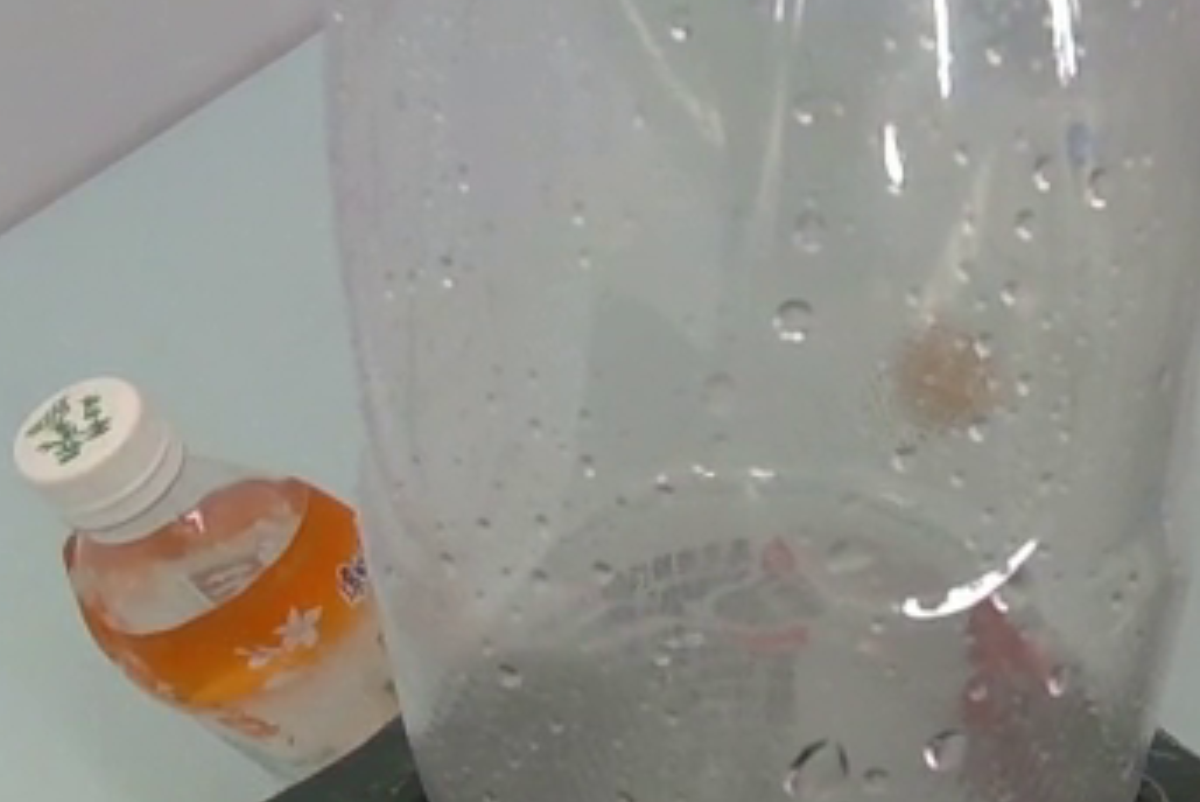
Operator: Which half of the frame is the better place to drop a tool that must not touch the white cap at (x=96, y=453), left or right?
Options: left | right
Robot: right
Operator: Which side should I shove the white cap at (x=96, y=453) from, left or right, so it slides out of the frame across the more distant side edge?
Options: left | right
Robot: left
